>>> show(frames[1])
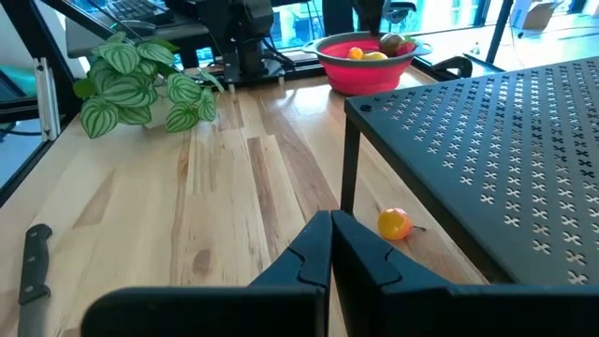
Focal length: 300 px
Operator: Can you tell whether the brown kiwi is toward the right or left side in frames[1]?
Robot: right
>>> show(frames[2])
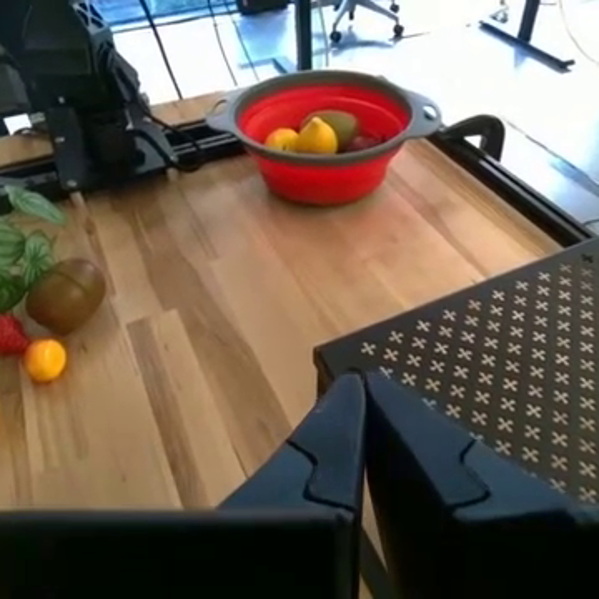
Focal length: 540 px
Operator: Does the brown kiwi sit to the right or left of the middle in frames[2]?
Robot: left
